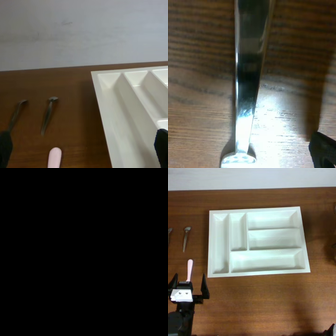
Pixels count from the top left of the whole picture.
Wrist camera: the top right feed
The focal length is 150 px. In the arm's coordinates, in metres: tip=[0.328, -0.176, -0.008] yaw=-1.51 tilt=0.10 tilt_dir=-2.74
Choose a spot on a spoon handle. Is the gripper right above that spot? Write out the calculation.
Spoon handle: pixel (247, 70)
Going straight down, the gripper lands at: (235, 139)
Error right in the image ≈ 0.006 m
Error up in the image ≈ 0.048 m
Image right, in the arm's axes = (cos(yaw), sin(yaw)) = (cos(-1.51), sin(-1.51)) = (0.061, -0.998)
Image up, in the arm's axes = (-sin(yaw), cos(yaw)) = (0.998, 0.061)
Move = error right · image right + error up · image up = 0.006 · (0.061, -0.998) + 0.048 · (0.998, 0.061) = (0.048, -0.003) m
Goal = tip + move = (0.328, -0.176) + (0.048, -0.003) = (0.376, -0.179) m
Distance to move = √(0.048² + (-0.003)²) = 0.048 m
Lined up (within 0.02 m)? 0.048 ≥ 0.02, so no
